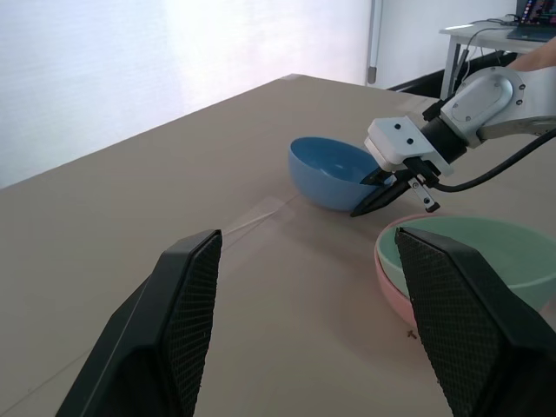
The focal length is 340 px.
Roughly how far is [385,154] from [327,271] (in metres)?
0.132

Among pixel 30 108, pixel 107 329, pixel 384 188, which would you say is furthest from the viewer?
pixel 30 108

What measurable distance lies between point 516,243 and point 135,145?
604 millimetres

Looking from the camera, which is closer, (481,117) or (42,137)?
(481,117)

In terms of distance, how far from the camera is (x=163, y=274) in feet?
0.235

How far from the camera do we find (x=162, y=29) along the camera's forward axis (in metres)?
0.961

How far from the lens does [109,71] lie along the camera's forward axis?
0.883 meters

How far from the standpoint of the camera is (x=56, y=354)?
305 millimetres

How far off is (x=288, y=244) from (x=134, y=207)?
234 mm

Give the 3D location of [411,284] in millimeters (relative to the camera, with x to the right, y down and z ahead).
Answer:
(37, 21, 95)

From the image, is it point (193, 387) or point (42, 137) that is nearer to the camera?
point (193, 387)

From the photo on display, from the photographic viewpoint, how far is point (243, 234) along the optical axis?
413 mm

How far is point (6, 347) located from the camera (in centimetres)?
31.5

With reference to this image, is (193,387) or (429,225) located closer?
(193,387)

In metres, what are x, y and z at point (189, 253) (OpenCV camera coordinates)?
(-0.020, 0.010, 0.078)

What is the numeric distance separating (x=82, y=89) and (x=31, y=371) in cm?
75.9

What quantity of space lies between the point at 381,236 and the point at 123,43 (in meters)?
0.890

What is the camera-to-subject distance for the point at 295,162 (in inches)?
16.53

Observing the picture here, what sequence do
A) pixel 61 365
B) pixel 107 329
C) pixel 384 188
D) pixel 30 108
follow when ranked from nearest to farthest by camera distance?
1. pixel 107 329
2. pixel 61 365
3. pixel 384 188
4. pixel 30 108

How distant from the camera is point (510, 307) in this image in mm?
61

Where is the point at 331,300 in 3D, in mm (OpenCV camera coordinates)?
(51, 86, 326)

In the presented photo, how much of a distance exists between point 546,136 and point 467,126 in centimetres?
6.1

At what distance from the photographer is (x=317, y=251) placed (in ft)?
1.245
